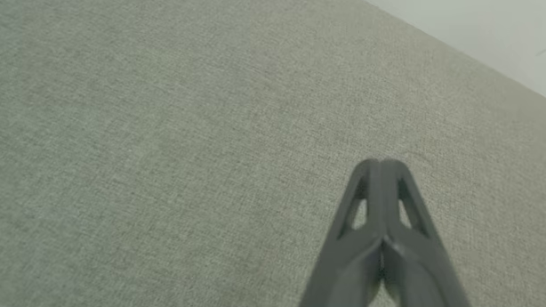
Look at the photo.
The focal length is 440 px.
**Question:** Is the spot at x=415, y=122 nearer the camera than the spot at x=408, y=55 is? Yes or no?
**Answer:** yes

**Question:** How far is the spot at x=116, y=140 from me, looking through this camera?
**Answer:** The spot at x=116, y=140 sits about 8.4 inches away.

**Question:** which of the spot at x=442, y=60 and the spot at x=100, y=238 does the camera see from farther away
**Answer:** My answer is the spot at x=442, y=60.

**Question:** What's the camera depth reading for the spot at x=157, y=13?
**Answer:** Roughly 11.4 inches from the viewpoint.

